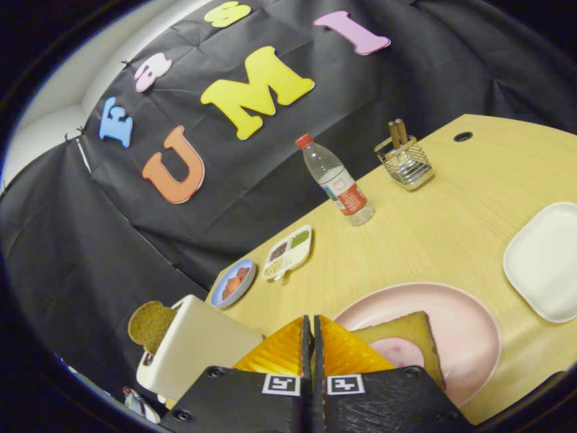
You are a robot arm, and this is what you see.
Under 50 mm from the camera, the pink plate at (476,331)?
no
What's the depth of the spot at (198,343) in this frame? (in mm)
approx. 221 mm
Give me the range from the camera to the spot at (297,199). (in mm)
approx. 818 mm
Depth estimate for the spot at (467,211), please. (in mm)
approx. 243 mm
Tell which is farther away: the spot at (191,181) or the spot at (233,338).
the spot at (191,181)
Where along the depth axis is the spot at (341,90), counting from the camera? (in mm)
approx. 619 mm
